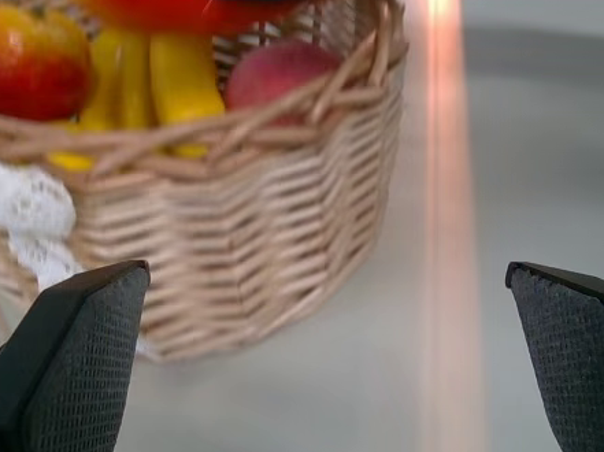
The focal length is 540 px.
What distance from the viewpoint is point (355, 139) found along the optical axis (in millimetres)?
190

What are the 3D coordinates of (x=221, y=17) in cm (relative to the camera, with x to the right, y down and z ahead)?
(-2.6, -6.7, 17.4)

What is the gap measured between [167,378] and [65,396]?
0.145 metres

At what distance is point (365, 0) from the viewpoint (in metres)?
0.230

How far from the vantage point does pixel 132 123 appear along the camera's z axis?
0.786 ft

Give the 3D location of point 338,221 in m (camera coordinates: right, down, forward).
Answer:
(0.014, -0.002, 0.211)

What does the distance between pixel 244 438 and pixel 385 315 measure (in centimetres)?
7.6

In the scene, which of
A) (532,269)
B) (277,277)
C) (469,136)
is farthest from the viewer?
(469,136)

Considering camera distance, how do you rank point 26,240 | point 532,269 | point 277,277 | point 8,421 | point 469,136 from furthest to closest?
point 469,136 > point 277,277 > point 26,240 > point 532,269 > point 8,421

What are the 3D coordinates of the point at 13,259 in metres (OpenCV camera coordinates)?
(-0.093, 0.011, 0.169)

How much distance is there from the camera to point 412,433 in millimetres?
188

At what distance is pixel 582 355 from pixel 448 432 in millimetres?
120

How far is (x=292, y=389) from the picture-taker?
201mm

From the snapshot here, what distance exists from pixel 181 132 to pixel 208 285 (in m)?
0.061

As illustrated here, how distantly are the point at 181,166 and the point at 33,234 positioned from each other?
0.048m

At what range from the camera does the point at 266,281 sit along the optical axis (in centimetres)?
20.0

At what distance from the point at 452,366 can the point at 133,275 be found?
149 mm

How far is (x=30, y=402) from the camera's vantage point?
59 mm

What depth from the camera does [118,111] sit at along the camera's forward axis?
0.795 feet

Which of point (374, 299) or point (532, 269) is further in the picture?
point (374, 299)

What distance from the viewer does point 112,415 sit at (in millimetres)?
82
